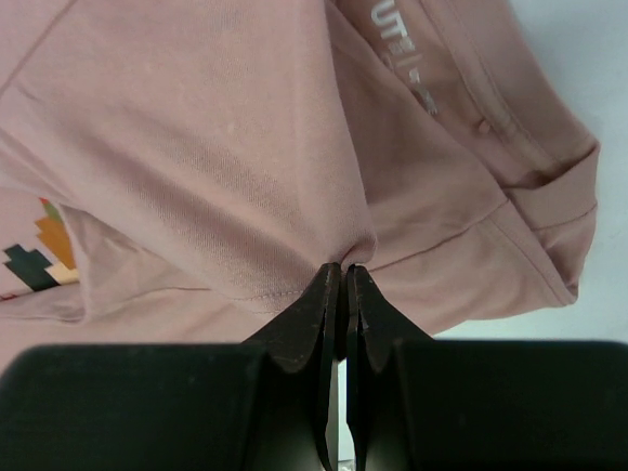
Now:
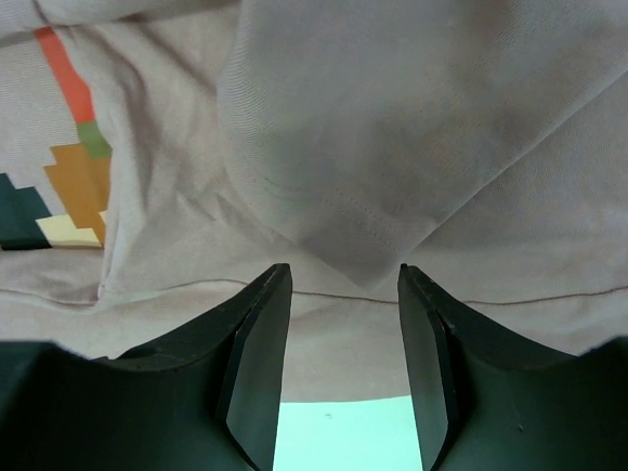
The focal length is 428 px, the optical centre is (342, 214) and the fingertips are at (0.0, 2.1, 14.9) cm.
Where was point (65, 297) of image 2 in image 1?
[69, 316]
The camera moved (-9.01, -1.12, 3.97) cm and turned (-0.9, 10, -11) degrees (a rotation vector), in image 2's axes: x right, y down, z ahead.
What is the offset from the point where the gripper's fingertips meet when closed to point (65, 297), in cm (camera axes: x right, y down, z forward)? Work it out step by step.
Same point in image 1: (69, 316)
Lens distortion: small
Corrected for the turn = (69, 316) rotated by (0.9, -10, 11) degrees = (-66, 254)
Shift in x = -66 - 65 = -131 px
Pixels from centre = -66 - 342 = -408 px
Depth = (focal length * move right - pixels from centre * move ahead) / shift = (428 * (-9.01) - (-408) * 3.97) / (-131) = (-3856.28 - (-1619.76)) / (-131) = -2236.52 / (-131) = 17.1 cm
Right of the camera = (x - centre x) * depth / focal length = (65 - 342) * 17.1 / 428 = -11.1 cm
Down from the camera = (y - centre y) * depth / focal length = (297 - 214) * 17.1 / 428 = 3.3 cm
From the fingertips = (right, down, depth) - fingertips = (-11.1, 3.3, 17.1) - (0.0, 2.1, 14.9) = (-11.1, 1.2, 2.2) cm
Would the fingertips close on that exact spot? no
